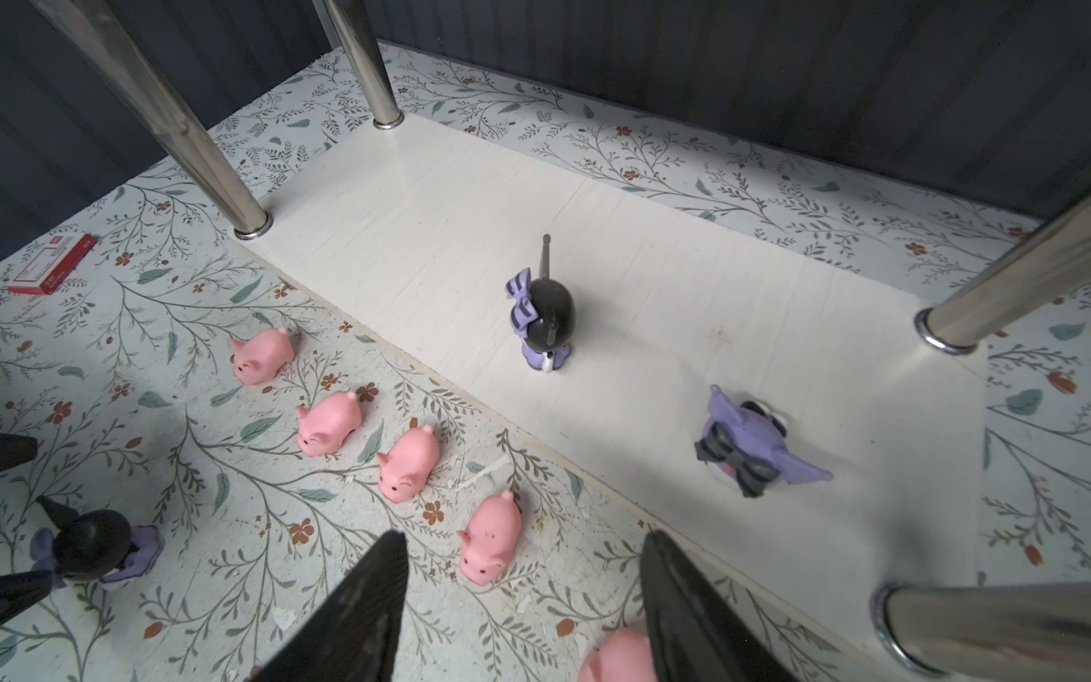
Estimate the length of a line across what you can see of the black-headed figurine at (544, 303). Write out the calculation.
Real size ≈ 3.3 cm
Edges: (510, 316), (571, 294)
Size in the image = √((571 − 510)² + (316 − 294)²) = 65 px
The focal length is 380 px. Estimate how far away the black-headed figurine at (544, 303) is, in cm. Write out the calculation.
Distance = focal length × real size / size in the image = 380 × 3.3 / 65 = 19.3 cm
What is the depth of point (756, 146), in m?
0.423
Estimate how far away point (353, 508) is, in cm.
26.0
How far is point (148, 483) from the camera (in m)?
0.278
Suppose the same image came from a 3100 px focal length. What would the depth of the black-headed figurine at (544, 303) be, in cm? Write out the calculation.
Distance = focal length × real size / size in the image = 3100 × 3.3 / 65 = 157.4 cm
